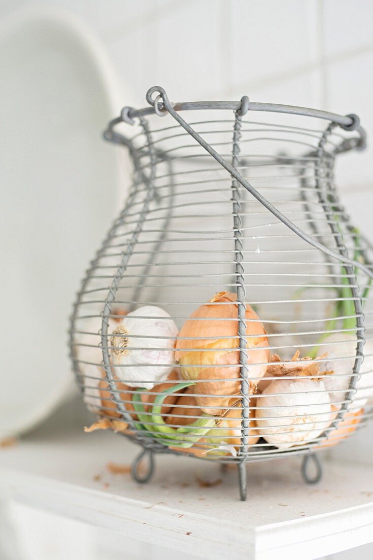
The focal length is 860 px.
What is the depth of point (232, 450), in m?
0.56
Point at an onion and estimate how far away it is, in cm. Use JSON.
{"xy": [220, 351], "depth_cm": 54.3}
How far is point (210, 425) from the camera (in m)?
0.56
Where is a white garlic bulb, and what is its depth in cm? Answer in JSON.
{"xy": [93, 358], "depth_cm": 64.1}
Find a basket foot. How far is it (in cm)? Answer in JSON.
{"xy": [243, 481], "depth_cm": 58.3}
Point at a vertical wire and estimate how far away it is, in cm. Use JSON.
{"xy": [240, 292], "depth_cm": 53.6}
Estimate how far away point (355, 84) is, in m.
0.75
